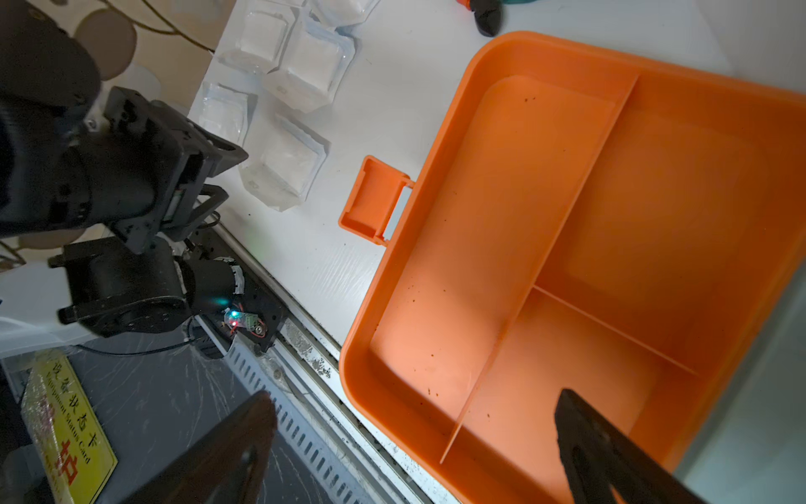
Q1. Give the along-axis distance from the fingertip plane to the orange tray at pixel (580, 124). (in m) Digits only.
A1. 0.129

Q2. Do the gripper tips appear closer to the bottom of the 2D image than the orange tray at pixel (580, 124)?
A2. Yes

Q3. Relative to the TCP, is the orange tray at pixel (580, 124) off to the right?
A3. Yes

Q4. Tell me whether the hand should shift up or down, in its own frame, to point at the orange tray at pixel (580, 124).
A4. up

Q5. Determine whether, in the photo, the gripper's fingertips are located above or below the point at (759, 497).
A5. Above

